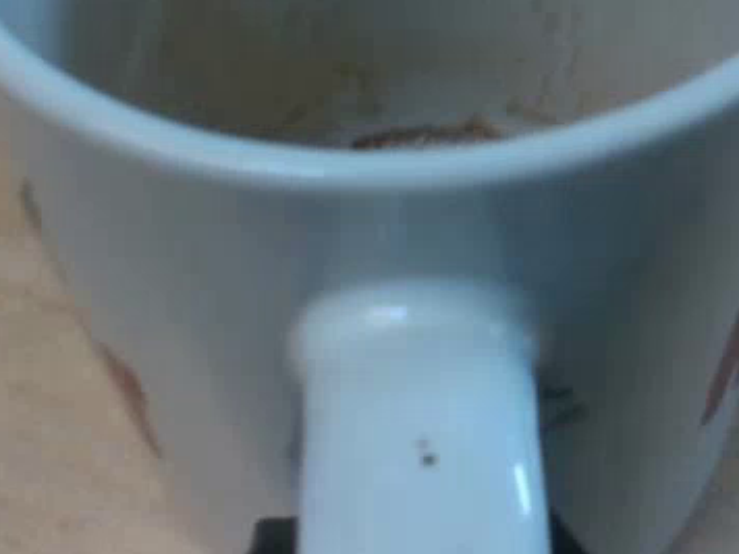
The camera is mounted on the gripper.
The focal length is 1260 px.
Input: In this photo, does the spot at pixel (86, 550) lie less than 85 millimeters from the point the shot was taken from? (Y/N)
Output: N.
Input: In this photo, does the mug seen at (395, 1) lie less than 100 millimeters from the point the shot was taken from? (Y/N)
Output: N.
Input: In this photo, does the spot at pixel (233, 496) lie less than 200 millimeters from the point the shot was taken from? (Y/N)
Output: Y.
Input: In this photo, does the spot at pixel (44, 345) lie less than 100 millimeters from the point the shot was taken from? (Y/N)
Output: N.
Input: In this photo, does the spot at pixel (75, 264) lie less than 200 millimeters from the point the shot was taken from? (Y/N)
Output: Y.
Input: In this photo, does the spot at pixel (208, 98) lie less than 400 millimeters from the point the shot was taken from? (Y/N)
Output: Y.
